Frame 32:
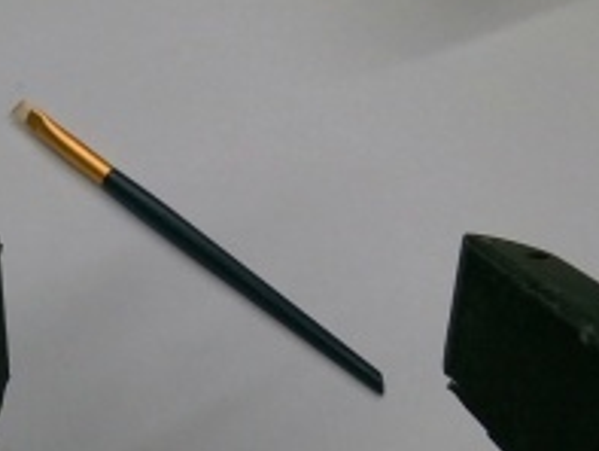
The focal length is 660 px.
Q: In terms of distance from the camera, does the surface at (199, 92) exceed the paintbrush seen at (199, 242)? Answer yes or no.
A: Yes.
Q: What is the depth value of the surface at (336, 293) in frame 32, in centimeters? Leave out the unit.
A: 21.6
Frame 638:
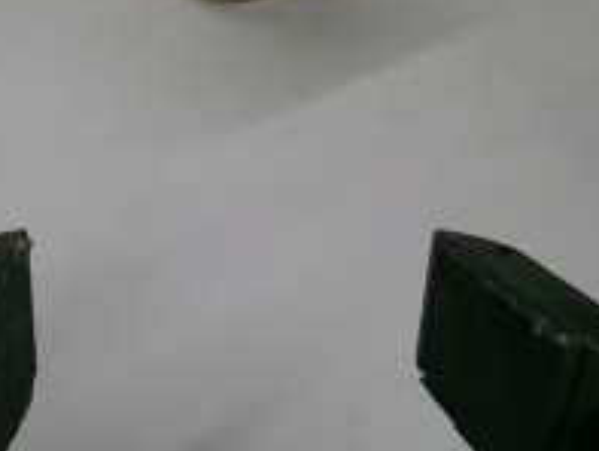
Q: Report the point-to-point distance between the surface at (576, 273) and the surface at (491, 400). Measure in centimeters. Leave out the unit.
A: 16.0
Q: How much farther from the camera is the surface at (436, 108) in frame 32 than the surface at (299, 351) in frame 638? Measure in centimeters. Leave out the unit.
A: 10.6
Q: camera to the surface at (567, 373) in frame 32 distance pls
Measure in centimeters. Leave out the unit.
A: 8.6
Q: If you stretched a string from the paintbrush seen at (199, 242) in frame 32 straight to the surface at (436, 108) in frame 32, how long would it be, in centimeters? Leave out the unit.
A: 12.4
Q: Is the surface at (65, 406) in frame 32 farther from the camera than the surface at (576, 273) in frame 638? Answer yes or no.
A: No.
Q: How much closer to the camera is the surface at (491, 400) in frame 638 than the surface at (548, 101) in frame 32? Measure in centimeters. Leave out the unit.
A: 21.6
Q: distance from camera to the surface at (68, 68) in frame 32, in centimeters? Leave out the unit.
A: 23.0
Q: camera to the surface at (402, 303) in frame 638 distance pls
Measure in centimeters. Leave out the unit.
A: 19.9
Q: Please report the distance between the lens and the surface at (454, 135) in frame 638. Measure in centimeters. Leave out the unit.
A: 25.6
